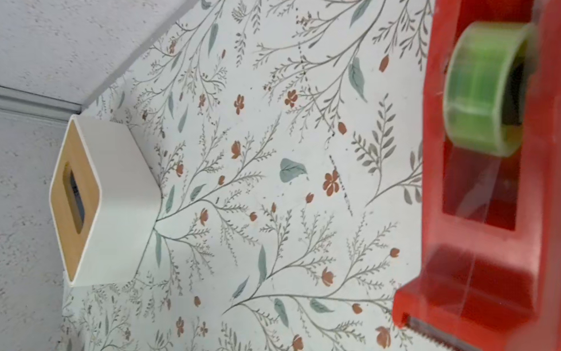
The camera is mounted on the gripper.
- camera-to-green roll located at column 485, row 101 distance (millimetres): 112
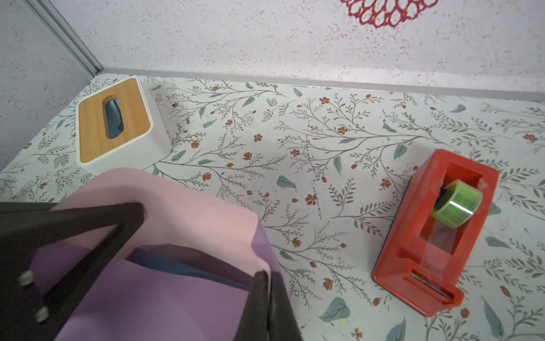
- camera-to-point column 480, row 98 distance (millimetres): 352
